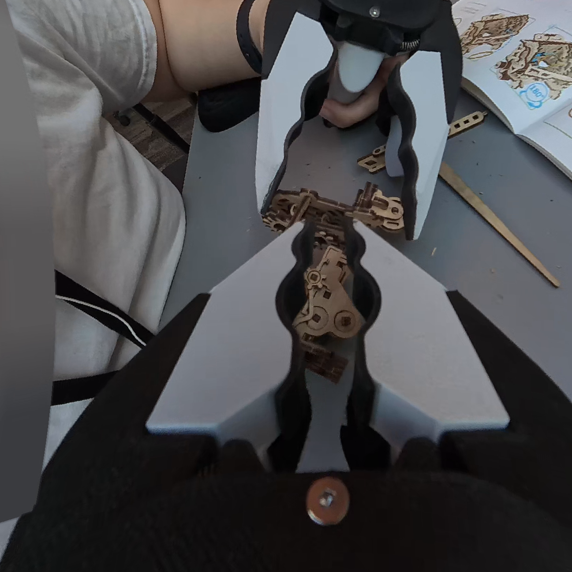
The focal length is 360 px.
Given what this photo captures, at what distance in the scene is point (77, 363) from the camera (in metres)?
0.264

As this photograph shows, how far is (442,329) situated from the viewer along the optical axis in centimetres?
8.0

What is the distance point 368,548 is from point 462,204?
0.195 metres

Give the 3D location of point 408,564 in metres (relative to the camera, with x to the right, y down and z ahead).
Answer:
(0.016, 0.034, 0.046)

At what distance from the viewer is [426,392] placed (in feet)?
0.224

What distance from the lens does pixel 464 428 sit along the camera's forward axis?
2.45 inches

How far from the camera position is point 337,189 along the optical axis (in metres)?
0.260

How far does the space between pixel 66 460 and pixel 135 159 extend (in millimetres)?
307

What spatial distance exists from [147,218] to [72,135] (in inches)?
2.97

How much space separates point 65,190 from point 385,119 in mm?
220

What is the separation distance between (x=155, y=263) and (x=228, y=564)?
0.969ft

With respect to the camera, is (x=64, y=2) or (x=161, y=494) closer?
(x=161, y=494)

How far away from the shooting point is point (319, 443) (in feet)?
0.650

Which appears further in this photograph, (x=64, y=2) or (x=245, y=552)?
(x=64, y=2)

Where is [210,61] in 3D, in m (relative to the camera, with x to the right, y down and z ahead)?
(-0.072, -0.226, 0.351)

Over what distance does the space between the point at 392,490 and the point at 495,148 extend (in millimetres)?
216

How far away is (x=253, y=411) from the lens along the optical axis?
7.1 cm

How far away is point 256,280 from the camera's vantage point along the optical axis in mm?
102

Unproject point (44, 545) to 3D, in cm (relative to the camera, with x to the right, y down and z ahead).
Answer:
(-3.2, 3.5, 5.8)

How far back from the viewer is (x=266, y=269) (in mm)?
106
